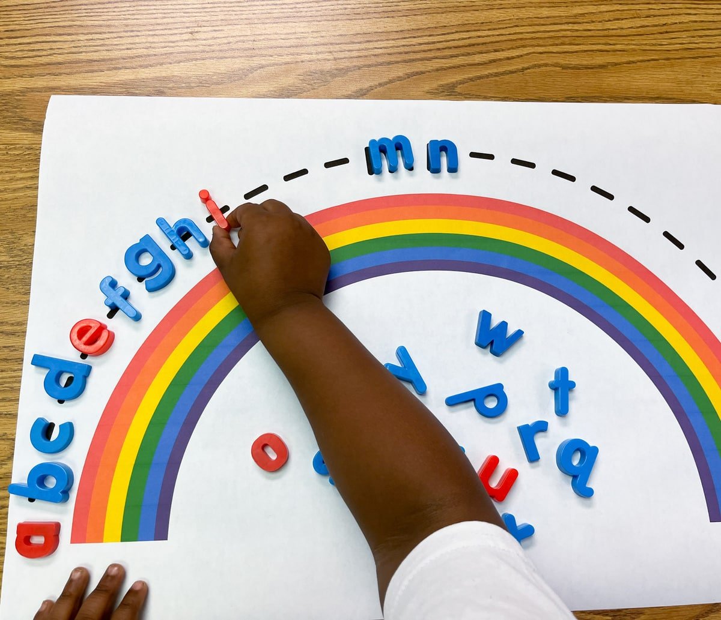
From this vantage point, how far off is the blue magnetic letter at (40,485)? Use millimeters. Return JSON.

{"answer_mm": 430}

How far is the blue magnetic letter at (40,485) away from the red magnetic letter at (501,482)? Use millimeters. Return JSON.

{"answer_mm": 250}

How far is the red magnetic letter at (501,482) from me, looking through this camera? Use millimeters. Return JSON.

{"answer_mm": 445}

